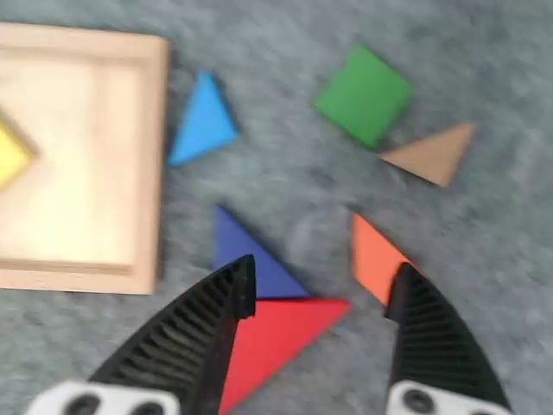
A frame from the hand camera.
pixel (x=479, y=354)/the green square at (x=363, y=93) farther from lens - the green square at (x=363, y=93)
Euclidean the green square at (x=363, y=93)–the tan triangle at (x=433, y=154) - 4.8 cm
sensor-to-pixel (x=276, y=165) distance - 20.2 cm
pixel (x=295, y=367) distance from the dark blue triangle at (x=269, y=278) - 5.5 cm
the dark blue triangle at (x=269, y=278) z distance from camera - 20.1 cm
